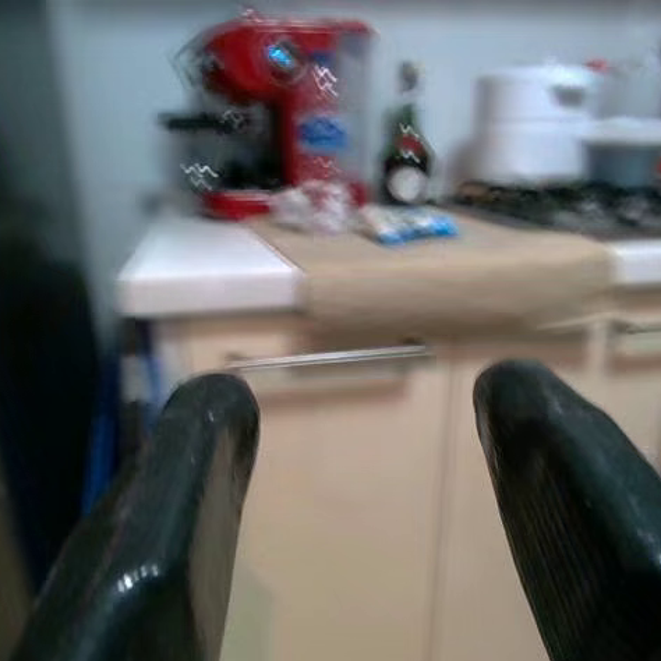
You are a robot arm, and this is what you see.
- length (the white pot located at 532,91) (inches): 6.9
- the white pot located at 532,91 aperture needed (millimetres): 76
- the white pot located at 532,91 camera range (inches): 32.3
